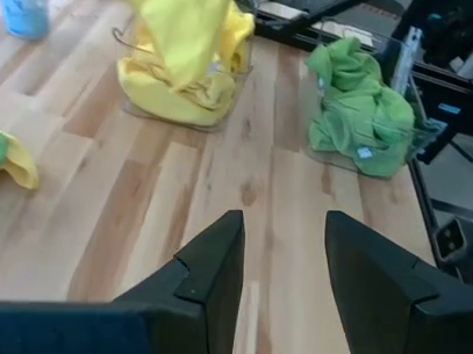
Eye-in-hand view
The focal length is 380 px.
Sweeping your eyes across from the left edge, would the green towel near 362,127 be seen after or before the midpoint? after
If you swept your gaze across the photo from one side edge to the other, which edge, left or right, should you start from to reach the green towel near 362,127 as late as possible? left
